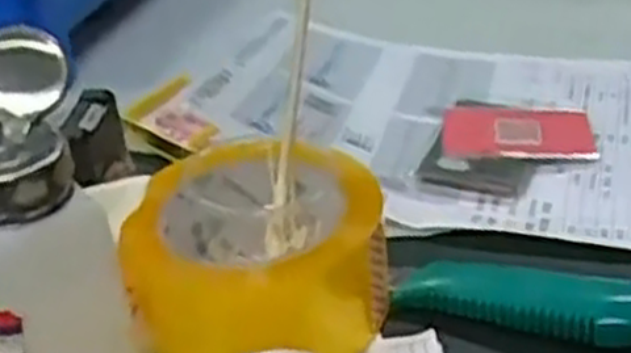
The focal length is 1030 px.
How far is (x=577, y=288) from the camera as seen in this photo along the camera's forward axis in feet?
1.492

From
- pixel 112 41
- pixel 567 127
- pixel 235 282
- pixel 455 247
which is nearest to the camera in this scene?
pixel 235 282

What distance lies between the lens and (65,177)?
1.232 feet

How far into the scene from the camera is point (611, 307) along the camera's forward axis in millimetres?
441

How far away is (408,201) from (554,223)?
0.256 ft

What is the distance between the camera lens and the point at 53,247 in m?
0.381

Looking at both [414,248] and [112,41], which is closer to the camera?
[414,248]

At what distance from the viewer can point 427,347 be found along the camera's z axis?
448mm

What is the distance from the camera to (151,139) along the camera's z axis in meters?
0.594

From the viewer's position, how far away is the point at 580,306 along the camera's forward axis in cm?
44.2

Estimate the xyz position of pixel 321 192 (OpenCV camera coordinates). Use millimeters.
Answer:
(3, 7, 473)

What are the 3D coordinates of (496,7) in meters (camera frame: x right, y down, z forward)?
(0.139, -0.131, 0.792)

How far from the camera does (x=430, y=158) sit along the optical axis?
0.562m

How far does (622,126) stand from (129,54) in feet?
1.198

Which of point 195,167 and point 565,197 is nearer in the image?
point 195,167

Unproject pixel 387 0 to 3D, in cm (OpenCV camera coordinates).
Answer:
(6.0, -14.7, 86.8)

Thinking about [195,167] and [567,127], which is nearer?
[195,167]

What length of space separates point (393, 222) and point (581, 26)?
329 millimetres

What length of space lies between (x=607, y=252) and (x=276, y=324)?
169 millimetres

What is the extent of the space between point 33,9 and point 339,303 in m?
0.289

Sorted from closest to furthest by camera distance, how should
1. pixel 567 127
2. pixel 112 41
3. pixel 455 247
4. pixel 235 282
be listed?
pixel 235 282, pixel 455 247, pixel 567 127, pixel 112 41

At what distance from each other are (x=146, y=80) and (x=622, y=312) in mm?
437

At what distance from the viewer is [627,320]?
43.4 cm
